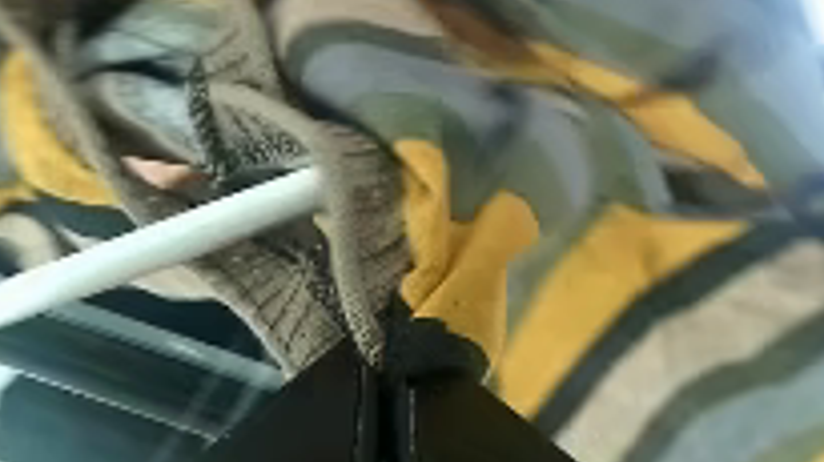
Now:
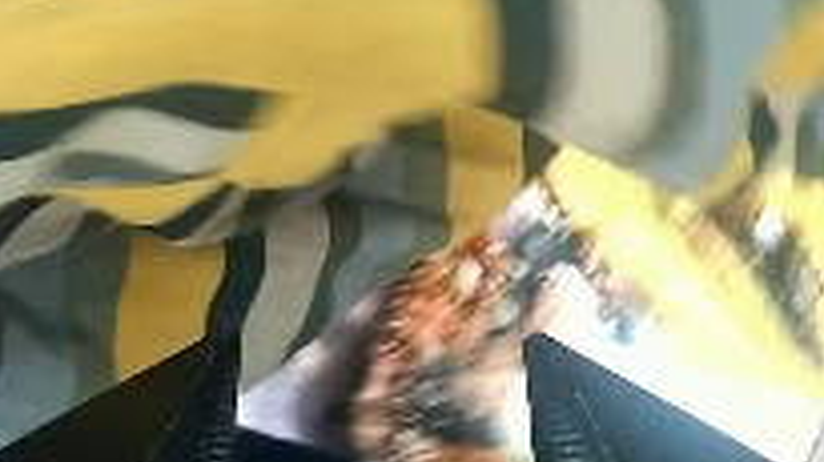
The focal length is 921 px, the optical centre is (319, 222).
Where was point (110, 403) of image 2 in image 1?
on the gripper
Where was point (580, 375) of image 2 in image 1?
on the gripper
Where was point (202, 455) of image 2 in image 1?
on the gripper
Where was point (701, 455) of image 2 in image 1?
on the gripper
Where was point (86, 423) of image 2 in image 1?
on the gripper
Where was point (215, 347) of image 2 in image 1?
on the gripper
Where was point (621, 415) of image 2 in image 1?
on the gripper
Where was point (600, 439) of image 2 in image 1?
on the gripper
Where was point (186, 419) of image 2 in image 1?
on the gripper
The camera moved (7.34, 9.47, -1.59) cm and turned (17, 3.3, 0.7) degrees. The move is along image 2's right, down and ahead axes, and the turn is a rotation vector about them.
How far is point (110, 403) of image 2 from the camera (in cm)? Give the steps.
Match in image 1: it moves with the camera, so can't triangulate
Depth by eye ≈ 12.8 cm
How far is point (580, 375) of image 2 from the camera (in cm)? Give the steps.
Match in image 1: it moves with the camera, so can't triangulate
Depth by eye ≈ 14.1 cm
